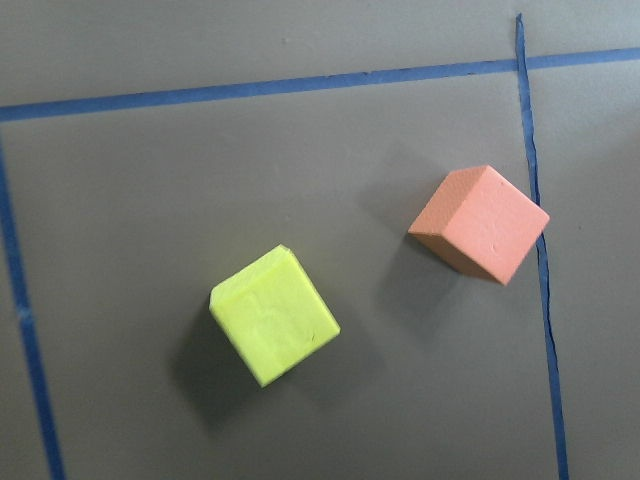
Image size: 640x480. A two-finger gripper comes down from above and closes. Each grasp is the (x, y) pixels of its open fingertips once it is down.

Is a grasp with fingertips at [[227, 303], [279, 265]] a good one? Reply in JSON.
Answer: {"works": false, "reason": "too_narrow"}

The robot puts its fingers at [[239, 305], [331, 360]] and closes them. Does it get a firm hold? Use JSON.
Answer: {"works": false, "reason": "finger_hits_object"}

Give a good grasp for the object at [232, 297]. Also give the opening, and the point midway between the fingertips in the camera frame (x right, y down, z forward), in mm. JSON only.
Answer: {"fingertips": [[219, 345], [320, 276]], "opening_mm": 83, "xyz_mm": [-34, 47, 321]}

